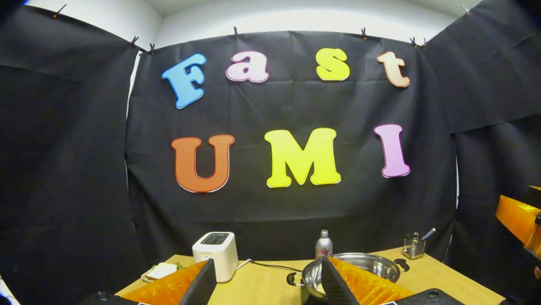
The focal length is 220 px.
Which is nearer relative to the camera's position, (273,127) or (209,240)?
(209,240)

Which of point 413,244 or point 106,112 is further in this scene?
point 106,112

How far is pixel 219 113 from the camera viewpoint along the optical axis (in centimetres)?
97.9

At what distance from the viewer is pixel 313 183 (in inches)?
36.68

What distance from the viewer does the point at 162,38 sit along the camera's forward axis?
3.983 ft

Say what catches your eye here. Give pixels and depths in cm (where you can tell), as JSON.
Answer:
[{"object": "utensil", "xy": [414, 244], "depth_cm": 57.5}, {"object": "pot", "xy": [361, 263]}, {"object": "white toaster", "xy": [216, 253], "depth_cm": 58.3}, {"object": "bottle", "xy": [322, 244], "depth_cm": 62.6}]

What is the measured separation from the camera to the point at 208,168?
0.942 meters

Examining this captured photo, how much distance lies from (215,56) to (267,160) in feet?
2.336

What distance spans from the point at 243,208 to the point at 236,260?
0.903 ft

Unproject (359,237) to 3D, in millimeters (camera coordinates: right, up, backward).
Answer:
(434, -459, -887)

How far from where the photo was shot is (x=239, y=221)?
2.983 ft

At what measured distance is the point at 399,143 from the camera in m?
0.911

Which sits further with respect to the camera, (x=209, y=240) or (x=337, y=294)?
(x=209, y=240)

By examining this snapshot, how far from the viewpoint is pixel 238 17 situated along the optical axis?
1.223 metres

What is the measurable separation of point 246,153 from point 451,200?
1.071 metres

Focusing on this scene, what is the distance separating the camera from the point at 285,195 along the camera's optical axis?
92.7 centimetres

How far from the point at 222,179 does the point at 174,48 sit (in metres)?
0.922

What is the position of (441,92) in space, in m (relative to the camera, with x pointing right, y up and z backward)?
(0.948, 0.412, -0.857)
